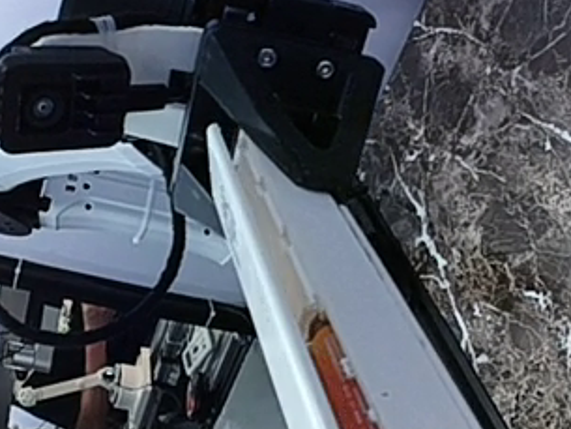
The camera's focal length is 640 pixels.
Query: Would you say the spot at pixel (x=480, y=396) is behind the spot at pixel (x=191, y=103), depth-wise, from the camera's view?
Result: yes
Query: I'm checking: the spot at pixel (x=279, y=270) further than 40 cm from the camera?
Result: no
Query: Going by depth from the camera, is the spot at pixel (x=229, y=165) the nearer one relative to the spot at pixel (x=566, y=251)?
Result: yes
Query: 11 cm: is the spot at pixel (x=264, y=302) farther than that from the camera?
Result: yes
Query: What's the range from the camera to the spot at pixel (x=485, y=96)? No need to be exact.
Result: Around 55 cm.
